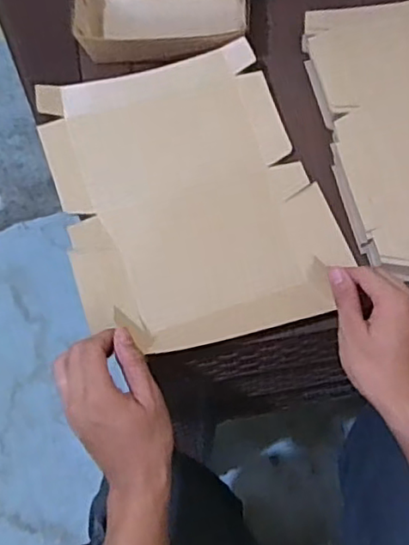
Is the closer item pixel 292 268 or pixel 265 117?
pixel 292 268

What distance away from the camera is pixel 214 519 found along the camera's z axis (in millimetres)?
600

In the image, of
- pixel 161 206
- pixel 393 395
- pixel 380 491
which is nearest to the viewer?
pixel 393 395

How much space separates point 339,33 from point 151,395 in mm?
454

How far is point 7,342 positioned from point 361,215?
850mm

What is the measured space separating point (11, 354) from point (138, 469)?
2.593ft

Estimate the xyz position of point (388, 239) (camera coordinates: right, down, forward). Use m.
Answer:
(0.177, -0.031, 0.574)

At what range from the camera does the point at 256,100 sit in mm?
667

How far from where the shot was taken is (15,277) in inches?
51.12

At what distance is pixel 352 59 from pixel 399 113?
0.280 feet

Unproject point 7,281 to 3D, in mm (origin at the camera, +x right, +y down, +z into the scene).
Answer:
(-399, 24, 1297)

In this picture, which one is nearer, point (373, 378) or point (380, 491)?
point (373, 378)

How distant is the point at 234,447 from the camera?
1115mm

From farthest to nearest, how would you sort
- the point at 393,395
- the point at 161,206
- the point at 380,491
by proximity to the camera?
the point at 161,206 > the point at 380,491 > the point at 393,395

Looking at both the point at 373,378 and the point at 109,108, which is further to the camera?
the point at 109,108

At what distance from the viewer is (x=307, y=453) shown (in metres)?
1.116

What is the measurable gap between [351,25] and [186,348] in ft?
1.351

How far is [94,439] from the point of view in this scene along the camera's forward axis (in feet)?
1.591

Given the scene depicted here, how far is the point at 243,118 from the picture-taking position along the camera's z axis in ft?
2.184

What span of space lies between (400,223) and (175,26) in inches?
14.37

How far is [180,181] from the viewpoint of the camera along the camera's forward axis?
0.653m

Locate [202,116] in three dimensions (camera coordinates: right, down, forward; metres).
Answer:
(0.000, -0.164, 0.675)

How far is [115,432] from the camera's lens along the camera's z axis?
19.03 inches
